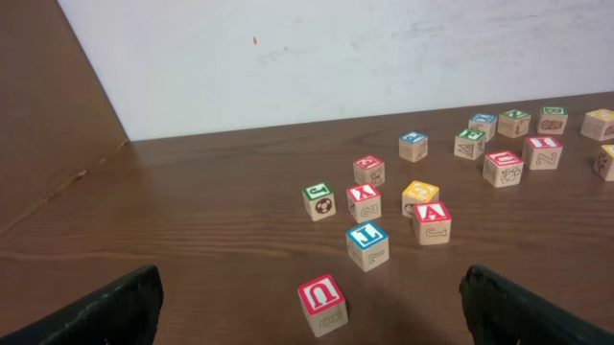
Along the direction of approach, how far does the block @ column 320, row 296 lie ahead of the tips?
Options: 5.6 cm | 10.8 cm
10.8 cm

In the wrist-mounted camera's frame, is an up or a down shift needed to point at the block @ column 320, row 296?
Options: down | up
down

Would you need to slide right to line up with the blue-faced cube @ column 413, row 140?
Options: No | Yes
Yes

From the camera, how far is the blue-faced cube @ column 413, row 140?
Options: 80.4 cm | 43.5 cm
43.5 cm

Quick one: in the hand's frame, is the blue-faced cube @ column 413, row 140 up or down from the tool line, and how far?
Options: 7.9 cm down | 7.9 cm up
7.9 cm down

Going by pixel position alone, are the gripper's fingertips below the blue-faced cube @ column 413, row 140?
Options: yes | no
yes

